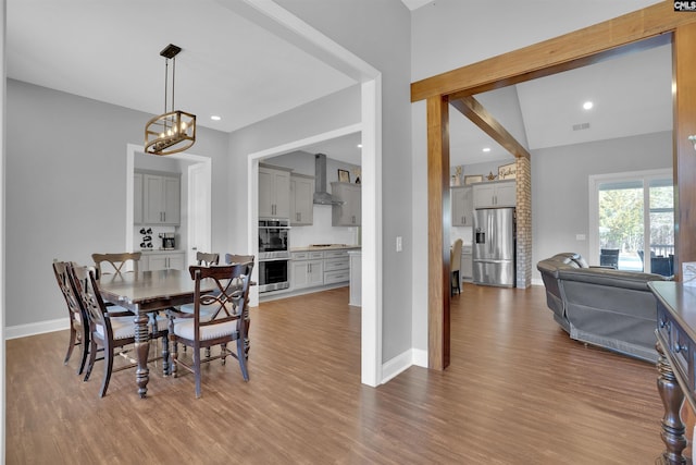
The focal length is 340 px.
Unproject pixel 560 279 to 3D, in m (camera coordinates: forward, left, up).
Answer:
(3.48, -2.20, -0.48)

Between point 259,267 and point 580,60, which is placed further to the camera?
point 259,267

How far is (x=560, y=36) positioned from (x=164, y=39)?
323 centimetres

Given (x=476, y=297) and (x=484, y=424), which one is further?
(x=476, y=297)

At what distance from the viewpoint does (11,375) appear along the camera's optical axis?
2762mm

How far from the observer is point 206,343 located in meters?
2.50

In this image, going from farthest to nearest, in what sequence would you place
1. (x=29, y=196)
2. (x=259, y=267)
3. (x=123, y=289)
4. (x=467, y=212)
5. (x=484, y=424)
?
(x=467, y=212) → (x=259, y=267) → (x=29, y=196) → (x=123, y=289) → (x=484, y=424)

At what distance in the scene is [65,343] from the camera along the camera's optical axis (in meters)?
3.63

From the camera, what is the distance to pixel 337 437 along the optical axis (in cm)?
192

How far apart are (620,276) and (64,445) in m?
4.24

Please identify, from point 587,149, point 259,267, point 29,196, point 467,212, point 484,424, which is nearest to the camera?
point 484,424

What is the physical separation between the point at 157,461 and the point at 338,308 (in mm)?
3573

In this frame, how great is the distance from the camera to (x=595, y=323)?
3.32 metres

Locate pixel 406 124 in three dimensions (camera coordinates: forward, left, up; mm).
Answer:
(2945, -510, 944)

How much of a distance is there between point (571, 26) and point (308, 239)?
5840mm

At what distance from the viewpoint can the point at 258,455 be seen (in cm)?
176

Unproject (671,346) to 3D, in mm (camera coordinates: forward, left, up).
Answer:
(1214, -1169, -413)

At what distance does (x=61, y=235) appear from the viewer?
4.13 metres

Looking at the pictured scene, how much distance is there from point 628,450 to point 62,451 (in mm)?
3024

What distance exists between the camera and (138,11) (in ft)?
8.73

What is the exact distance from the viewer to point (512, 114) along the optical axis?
5.87 metres

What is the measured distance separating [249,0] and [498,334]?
3855 mm

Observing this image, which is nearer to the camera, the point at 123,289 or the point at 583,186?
the point at 123,289
